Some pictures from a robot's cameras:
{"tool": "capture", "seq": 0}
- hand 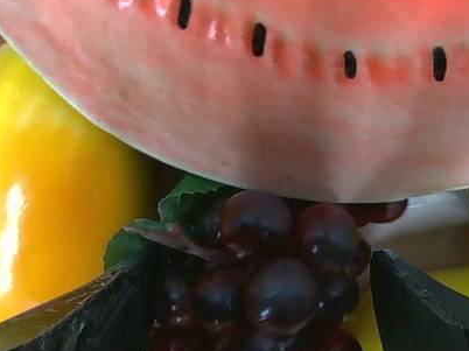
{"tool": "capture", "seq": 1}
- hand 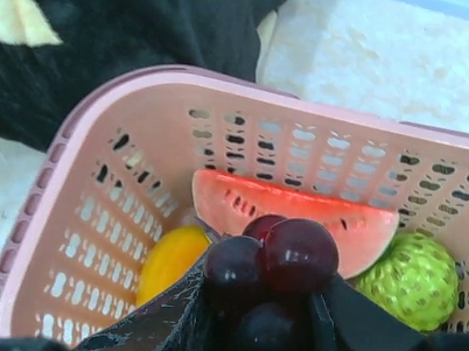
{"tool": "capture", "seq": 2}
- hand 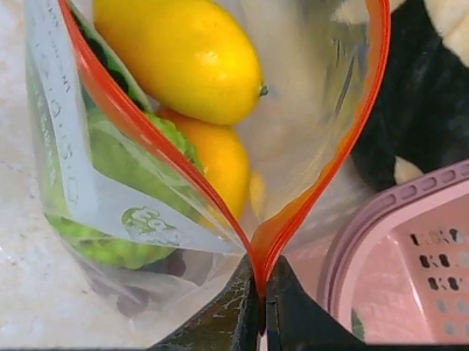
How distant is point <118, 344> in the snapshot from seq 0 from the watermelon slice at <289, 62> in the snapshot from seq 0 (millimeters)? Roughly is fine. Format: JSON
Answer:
{"answer_mm": 74}
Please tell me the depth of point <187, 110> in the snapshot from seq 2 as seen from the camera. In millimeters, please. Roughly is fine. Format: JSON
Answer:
{"answer_mm": 267}
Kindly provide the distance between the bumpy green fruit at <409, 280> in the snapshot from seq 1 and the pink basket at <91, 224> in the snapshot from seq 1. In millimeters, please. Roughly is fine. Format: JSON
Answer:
{"answer_mm": 208}
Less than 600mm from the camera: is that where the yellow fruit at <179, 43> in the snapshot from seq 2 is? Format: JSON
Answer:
{"answer": true}
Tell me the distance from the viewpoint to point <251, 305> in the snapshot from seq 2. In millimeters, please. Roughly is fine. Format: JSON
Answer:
{"answer_mm": 96}
